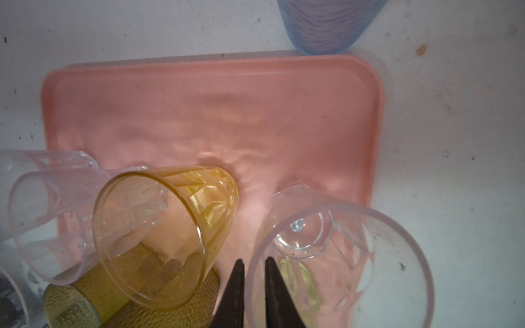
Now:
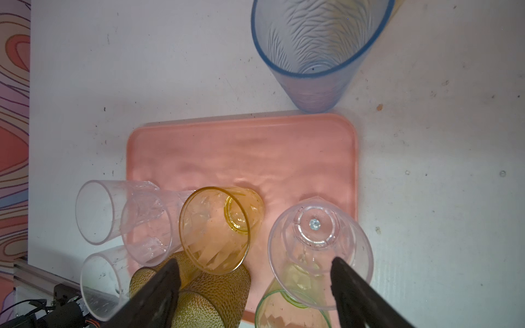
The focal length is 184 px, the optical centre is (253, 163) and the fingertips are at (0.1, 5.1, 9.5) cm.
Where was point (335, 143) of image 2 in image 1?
[347, 105]
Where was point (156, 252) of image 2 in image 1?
[77, 259]
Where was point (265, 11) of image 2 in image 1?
out of view
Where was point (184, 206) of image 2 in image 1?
[98, 201]
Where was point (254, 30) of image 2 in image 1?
out of view
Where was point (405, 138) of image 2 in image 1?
[452, 102]
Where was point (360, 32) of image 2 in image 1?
out of view
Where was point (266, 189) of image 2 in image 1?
[243, 169]
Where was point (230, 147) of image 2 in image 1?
[192, 106]
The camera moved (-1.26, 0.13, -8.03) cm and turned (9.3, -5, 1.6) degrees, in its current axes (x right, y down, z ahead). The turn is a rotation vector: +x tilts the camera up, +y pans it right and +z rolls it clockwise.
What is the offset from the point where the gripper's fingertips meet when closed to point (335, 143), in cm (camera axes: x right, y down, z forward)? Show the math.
In image 1: (347, 105)
Lens distortion: small
Corrected for the turn = (347, 105) rotated by (-9.3, 5, -1.6) degrees = (363, 132)
Parallax in x = 363 - 335 = 28 px
Pixels from centre = 363 - 253 = 110 px
Depth = (focal length × move right - pixels from centre × move ahead) / parallax = (184 × (-1.26) - 110 × (-8.03)) / 28 = (-231.84 - (-883.3)) / 28 = 651.46 / 28 = 23.3 cm
Right of the camera = (x - centre x) × depth / focal length = (335 - 253) × 23.3 / 184 = 10.4 cm
Down from the camera = (y - centre y) × depth / focal length = (143 - 163) × 23.3 / 184 = -2.5 cm
Offset = (right, down, depth) - fingertips = (10.4, -2.5, 23.3) - (0.1, 5.1, 9.5) = (10.3, -7.6, 13.8) cm
Would closing now pinch that exact spot? no
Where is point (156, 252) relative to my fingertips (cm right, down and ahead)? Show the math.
In image 1: (77, 259)
Lens distortion: small
Corrected for the turn = (77, 259) rotated by (-9.3, 5, -1.6) degrees = (93, 296)
Parallax in x = 93 - 156 = -63 px
Pixels from centre = 93 - 253 = -160 px
Depth = (focal length × move right - pixels from centre × move ahead) / parallax = (184 × (-1.26) - (-160) × (-8.03)) / (-63) = (-231.84 - 1284.8) / (-63) = -1516.64 / (-63) = 24.1 cm
Right of the camera ≈ -12.7 cm
Down from the camera ≈ 10.8 cm
Offset = (right, down, depth) - fingertips = (-12.7, 10.8, 24.1) - (0.1, 5.1, 9.5) = (-12.8, 5.7, 14.6) cm
Would closing now pinch that exact spot? no
